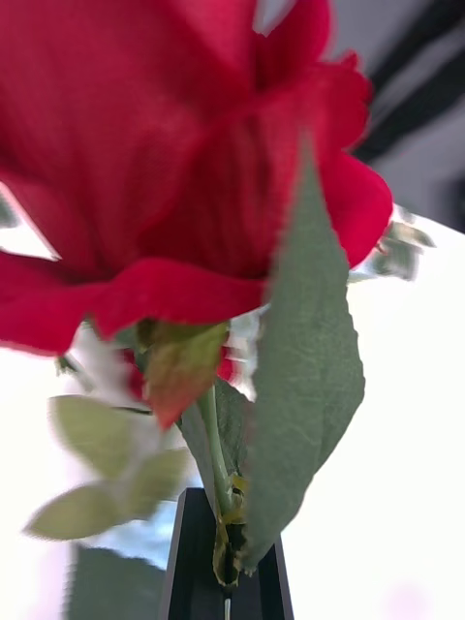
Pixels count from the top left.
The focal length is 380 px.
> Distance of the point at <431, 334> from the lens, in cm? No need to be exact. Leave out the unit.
49
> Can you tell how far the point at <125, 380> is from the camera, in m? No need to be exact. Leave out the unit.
0.28
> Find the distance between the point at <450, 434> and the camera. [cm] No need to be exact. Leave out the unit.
47
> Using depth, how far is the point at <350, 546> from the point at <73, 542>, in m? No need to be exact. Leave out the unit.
0.25
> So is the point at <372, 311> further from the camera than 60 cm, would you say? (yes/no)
No
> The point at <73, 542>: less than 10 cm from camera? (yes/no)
No
